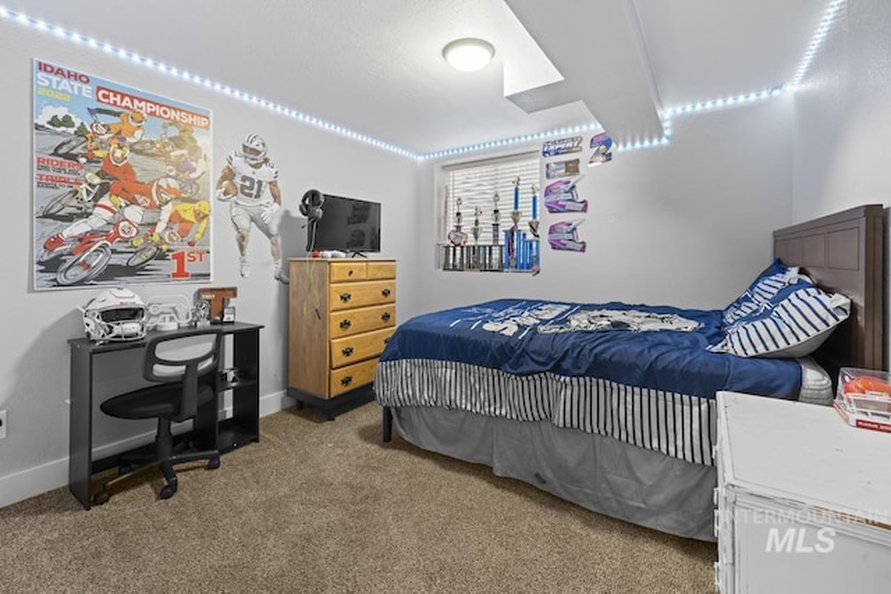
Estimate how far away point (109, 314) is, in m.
2.160
